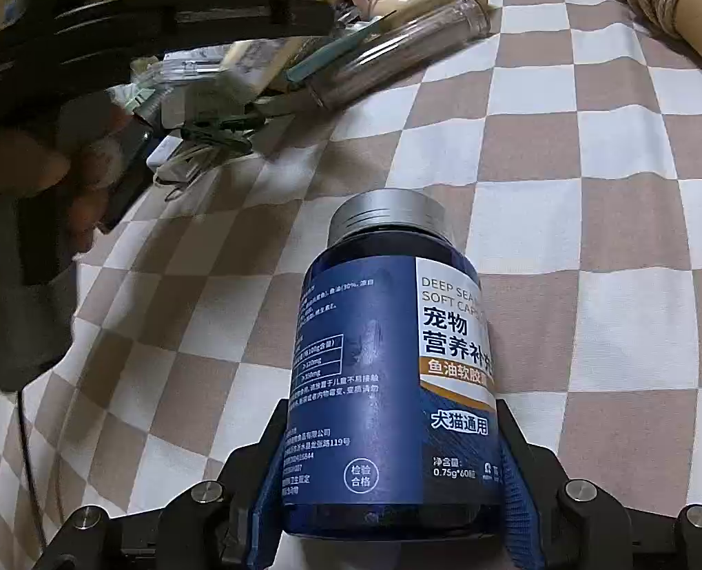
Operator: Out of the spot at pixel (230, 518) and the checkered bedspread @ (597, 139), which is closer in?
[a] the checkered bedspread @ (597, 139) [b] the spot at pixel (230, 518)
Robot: [b] the spot at pixel (230, 518)
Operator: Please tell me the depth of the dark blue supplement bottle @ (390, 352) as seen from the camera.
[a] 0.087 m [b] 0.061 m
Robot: [a] 0.087 m
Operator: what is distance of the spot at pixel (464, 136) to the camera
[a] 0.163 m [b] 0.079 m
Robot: [a] 0.163 m
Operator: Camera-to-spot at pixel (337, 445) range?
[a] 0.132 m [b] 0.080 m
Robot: [b] 0.080 m
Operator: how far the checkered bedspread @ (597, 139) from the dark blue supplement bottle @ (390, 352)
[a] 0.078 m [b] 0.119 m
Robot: [b] 0.119 m
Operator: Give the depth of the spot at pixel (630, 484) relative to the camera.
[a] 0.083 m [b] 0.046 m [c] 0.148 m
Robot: [a] 0.083 m
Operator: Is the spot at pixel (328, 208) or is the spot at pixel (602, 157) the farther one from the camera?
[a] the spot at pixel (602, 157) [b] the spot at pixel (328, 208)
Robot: [b] the spot at pixel (328, 208)
